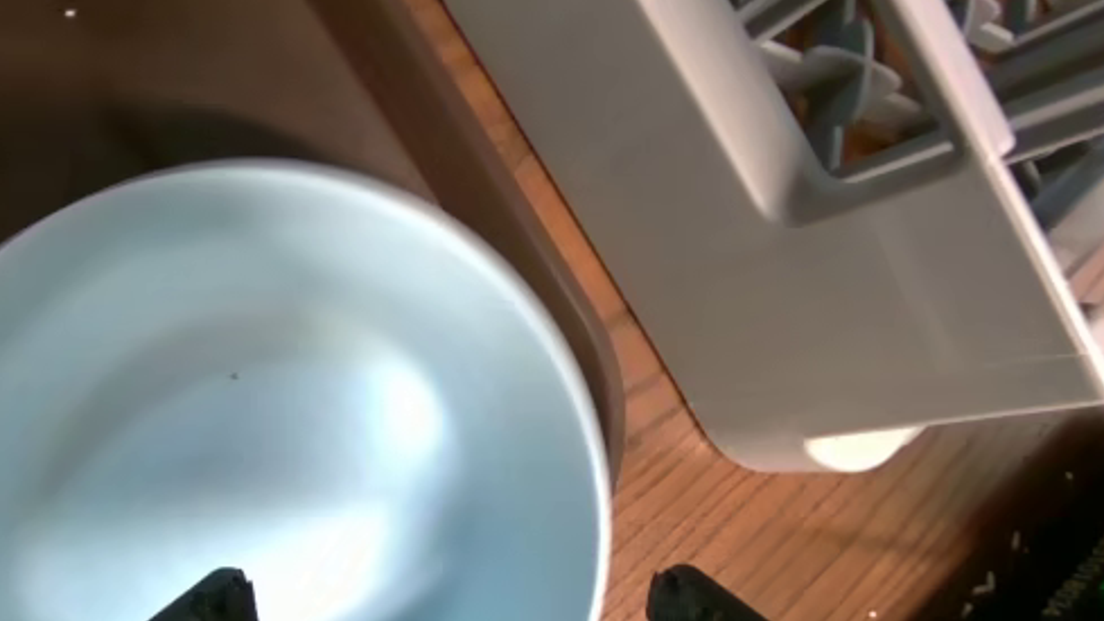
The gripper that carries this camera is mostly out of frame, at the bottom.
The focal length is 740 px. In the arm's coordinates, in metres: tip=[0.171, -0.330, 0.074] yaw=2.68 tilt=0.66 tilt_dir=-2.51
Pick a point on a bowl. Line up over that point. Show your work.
Bowl: at (244, 378)
Spot straight below the gripper: (328, 531)
Gap right in the picture ≈ -0.021 m
Gap up in the picture ≈ 0.034 m
Picture right, in the arm's axes = (cos(yaw), sin(yaw)) = (cos(2.68), sin(2.68)) = (-0.895, 0.445)
Picture up, in the arm's axes = (-sin(yaw), cos(yaw)) = (-0.445, -0.895)
Move = gap right * picture right + gap up * picture up = -0.021 * (-0.895, 0.445) + 0.034 * (-0.445, -0.895) = (0.004, -0.040) m
Goal = tip + move = (0.171, -0.330) + (0.004, -0.040) = (0.175, -0.370) m
Length of the move = sqrt(0.004^2 + (-0.040)^2) = 0.040 m
Already lined up (within 0.02 m)? 0.040 >= 0.02, so no
